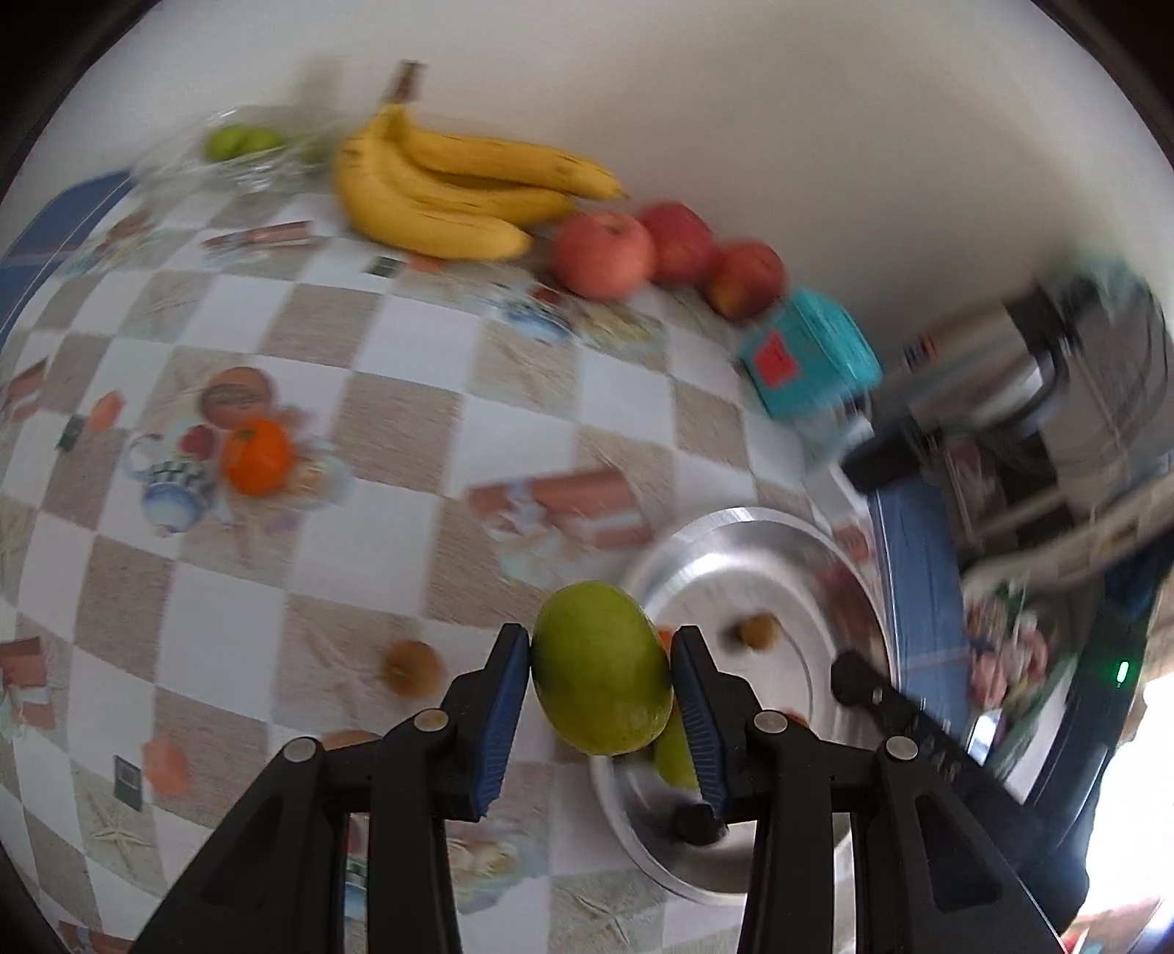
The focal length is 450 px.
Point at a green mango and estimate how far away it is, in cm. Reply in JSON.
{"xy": [602, 668], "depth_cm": 10.7}
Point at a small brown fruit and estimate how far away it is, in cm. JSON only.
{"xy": [413, 666], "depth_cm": 16.2}
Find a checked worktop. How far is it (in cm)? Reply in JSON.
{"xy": [382, 353], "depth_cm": 22.4}
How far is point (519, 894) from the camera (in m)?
0.156
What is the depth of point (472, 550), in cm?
21.1
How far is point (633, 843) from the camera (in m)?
0.157
